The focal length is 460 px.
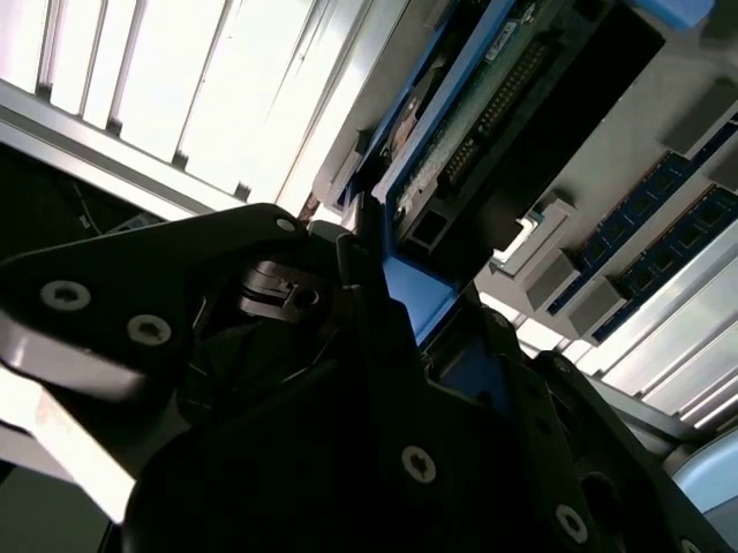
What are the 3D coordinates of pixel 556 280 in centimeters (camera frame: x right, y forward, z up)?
(11.1, 26.7, -0.4)

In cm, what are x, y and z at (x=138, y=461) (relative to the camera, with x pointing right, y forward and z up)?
(-3.1, 6.1, -2.5)

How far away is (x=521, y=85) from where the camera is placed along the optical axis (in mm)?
105

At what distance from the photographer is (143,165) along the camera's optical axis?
0.883ft

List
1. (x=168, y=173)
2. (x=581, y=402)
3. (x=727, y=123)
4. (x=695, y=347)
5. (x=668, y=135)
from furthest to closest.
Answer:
(x=695, y=347) → (x=168, y=173) → (x=668, y=135) → (x=727, y=123) → (x=581, y=402)

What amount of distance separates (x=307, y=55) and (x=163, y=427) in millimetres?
218

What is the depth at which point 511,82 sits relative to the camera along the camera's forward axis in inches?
4.19

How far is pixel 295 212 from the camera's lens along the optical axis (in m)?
0.28

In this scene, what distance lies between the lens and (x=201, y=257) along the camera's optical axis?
0.287ft

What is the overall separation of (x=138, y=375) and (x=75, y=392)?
0.036 feet

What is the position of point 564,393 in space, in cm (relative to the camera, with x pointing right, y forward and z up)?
(4.9, 11.2, -3.0)

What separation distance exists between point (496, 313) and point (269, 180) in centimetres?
18.4

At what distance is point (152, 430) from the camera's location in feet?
0.22

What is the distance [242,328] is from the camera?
0.10m

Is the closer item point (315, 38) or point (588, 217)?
point (315, 38)

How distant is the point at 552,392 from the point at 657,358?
0.871 ft

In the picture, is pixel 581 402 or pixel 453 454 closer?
pixel 453 454

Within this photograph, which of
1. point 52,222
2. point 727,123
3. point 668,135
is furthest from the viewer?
point 52,222

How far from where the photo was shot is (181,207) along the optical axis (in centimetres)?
28.2

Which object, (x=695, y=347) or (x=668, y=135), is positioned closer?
(x=668, y=135)

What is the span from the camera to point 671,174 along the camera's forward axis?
0.23 m

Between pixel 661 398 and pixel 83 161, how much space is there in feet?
1.40

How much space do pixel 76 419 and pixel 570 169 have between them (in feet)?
0.83
